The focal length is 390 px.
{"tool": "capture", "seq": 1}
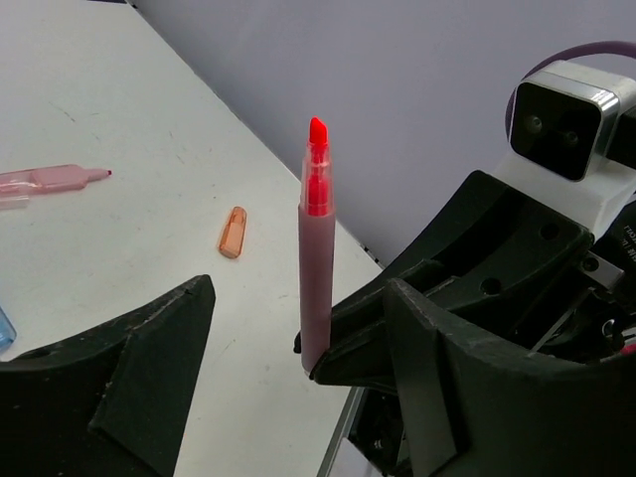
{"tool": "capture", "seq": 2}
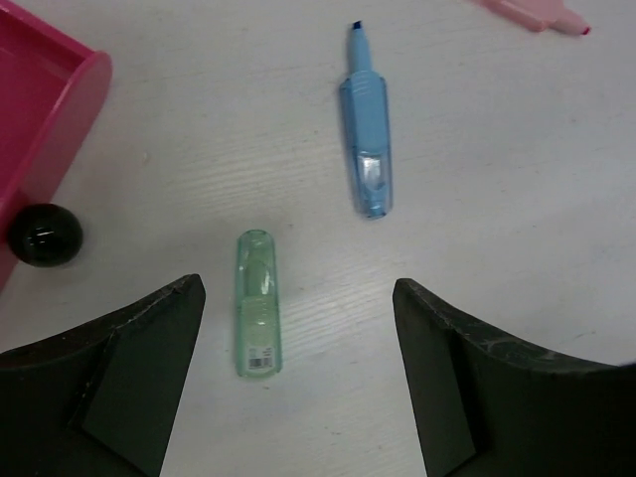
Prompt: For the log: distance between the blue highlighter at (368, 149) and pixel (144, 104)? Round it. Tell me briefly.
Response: Looks like 13 cm.

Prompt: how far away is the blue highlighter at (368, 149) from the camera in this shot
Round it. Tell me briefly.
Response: About 23 cm from the camera.

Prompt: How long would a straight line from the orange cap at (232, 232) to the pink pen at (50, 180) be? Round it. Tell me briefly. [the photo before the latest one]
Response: The distance is about 20 cm.

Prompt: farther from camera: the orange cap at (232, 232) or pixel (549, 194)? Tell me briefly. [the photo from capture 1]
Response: The orange cap at (232, 232) is further.

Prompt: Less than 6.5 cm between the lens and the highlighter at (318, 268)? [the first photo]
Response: No

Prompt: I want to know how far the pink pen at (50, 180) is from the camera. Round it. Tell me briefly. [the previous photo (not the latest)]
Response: It's about 37 cm away.

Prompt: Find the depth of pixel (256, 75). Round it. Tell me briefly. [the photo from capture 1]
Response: It's about 68 cm away.

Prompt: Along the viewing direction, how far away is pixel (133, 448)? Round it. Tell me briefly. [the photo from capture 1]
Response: About 9 cm.

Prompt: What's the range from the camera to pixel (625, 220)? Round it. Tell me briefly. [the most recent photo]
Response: Roughly 29 cm from the viewpoint.

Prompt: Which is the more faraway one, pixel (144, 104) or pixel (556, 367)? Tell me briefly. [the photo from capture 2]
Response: It would be pixel (144, 104).

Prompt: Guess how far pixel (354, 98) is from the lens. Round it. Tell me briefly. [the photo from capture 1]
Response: About 65 cm from the camera.

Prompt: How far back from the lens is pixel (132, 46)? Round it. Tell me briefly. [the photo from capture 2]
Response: Depth: 21 cm.

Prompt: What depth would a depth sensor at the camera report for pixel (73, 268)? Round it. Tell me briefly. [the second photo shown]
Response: The depth is 21 cm.

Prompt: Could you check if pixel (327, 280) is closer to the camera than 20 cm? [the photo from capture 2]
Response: No

